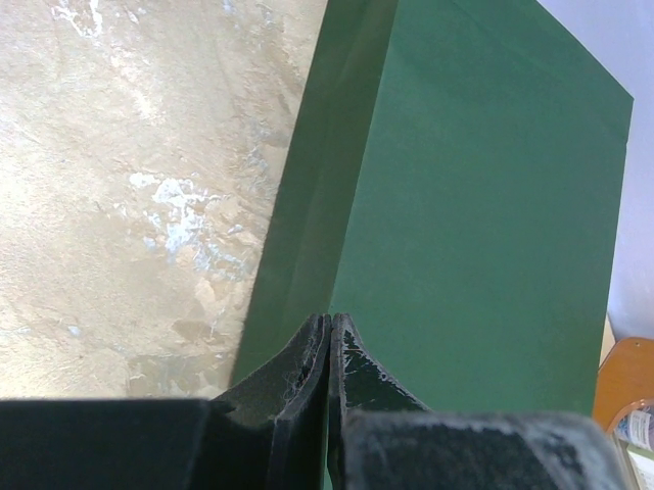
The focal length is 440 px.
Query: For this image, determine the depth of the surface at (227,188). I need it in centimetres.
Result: ~25.1 centimetres
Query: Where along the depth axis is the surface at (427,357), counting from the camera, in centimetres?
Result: ~21.9 centimetres
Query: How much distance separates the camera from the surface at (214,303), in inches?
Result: ~9.8 inches
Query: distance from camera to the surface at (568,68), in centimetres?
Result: ~28.2 centimetres
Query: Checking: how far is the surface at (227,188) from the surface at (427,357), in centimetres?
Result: ~14.2 centimetres
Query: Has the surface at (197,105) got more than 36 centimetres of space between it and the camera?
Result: No
